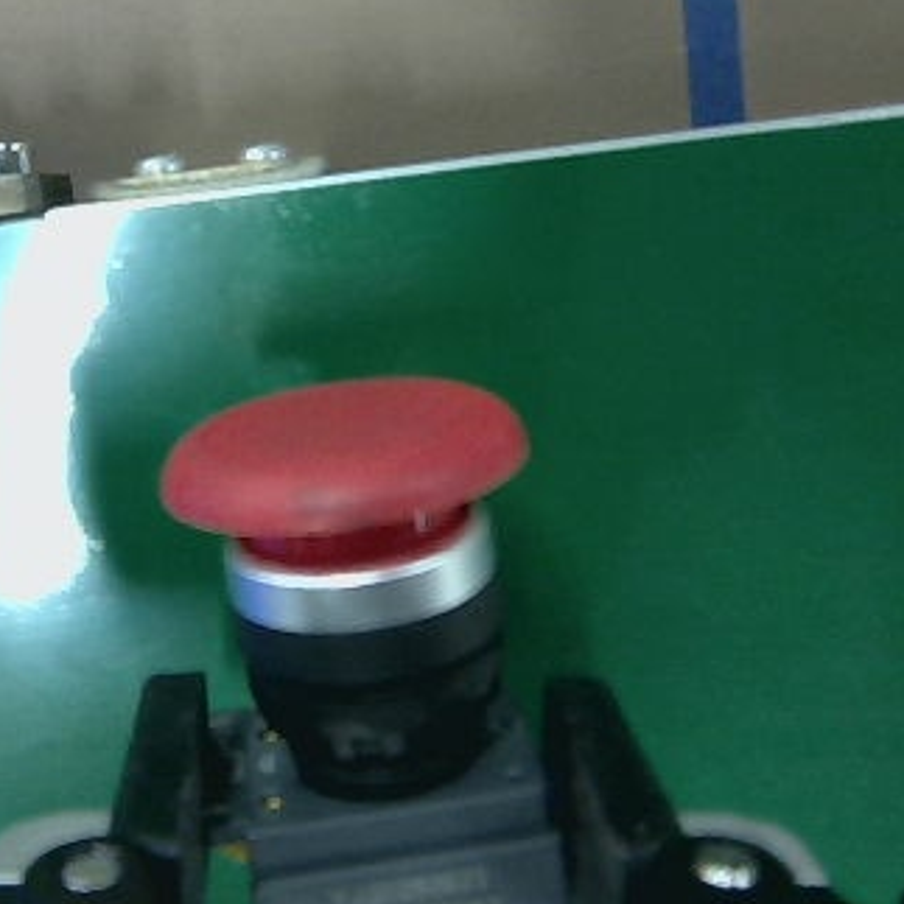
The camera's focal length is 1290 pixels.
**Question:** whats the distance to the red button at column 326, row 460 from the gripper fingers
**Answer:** 1.7in from the fingertips.

